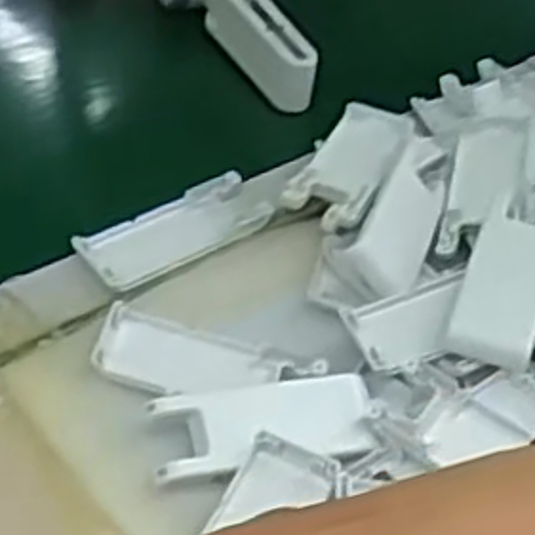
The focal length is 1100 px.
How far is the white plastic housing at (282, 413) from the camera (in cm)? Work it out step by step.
Edge pixels: (157, 472), (376, 443)
True span ≈ 9.8 cm
Span in pixels = √((376 − 157)² + (472 − 443)²) = 221 px
Depth = focal length × true span / span in pixels = 1100 × 9.8 / 221 = 48.8 cm
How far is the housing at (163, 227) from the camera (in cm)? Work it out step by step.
Edge pixels: (98, 277), (272, 204)
True span ≈ 10.1 cm
Span in pixels = √((272 − 98)² + (277 − 204)²) = 189 px
Depth = focal length × true span / span in pixels = 1100 × 10.1 / 189 = 58.8 cm
